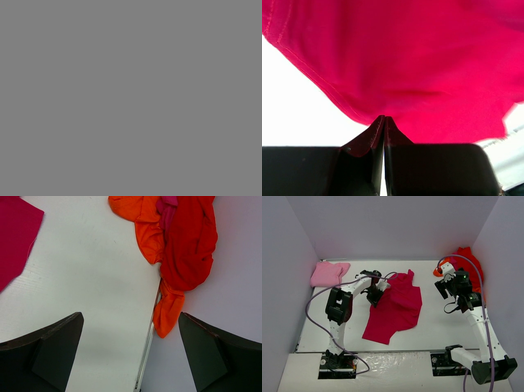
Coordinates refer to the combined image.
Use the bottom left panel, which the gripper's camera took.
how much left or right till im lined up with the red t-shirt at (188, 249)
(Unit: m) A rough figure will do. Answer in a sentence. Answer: Measured left/right from the fingertips, the red t-shirt at (188, 249) sits 0.16 meters right.
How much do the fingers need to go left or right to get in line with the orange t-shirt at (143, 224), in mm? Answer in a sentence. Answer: To line the gripper up with the orange t-shirt at (143, 224), it needs to move 37 millimeters right.
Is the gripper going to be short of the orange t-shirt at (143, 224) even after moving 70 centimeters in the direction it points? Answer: Nope
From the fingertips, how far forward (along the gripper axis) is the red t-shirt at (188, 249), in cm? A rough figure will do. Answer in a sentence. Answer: In the gripper's forward direction, the gap from the tips to the red t-shirt at (188, 249) measures 29 centimeters.
